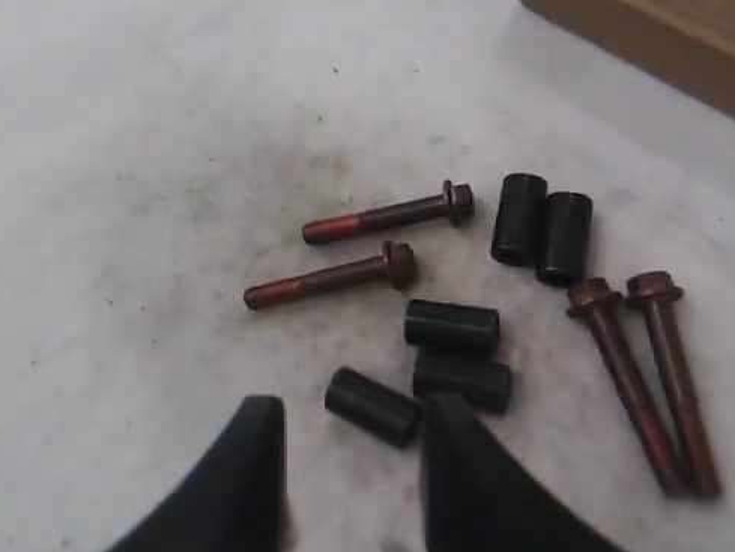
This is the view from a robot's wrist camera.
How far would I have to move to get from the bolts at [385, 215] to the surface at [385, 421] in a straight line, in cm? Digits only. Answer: 9
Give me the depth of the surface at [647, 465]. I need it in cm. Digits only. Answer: 26
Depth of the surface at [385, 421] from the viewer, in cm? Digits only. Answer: 27
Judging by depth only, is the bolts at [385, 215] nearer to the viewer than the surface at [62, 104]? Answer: yes
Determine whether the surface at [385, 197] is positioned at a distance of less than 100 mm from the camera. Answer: no
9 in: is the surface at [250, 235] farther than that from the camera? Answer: yes
